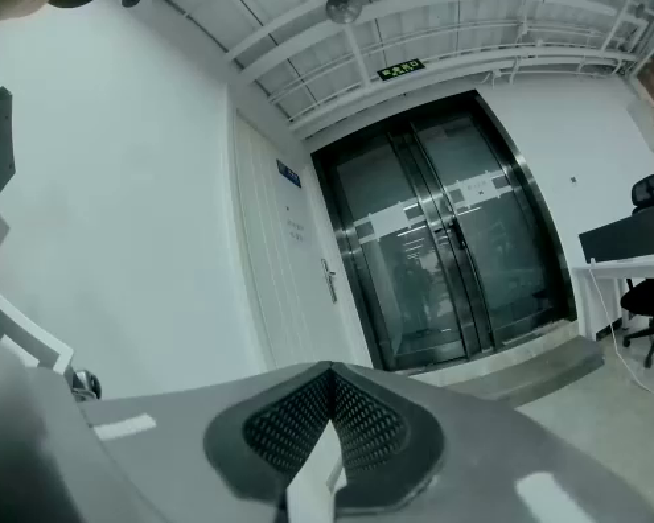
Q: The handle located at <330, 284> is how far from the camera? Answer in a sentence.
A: It's roughly 57.7 in from the lens.
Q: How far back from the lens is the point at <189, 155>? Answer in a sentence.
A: It's about 23.9 in away.
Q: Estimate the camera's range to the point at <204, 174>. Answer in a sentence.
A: It's roughly 25.8 in from the lens.
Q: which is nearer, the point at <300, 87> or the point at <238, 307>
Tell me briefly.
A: Looks like the point at <238, 307>.
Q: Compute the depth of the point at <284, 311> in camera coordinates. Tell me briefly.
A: Somewhere near 35.6 in.
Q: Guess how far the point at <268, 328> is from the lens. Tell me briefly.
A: About 30.4 in.
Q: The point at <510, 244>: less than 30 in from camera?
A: no
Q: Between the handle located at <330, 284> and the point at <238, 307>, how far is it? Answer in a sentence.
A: That's roughly 35.1 in.
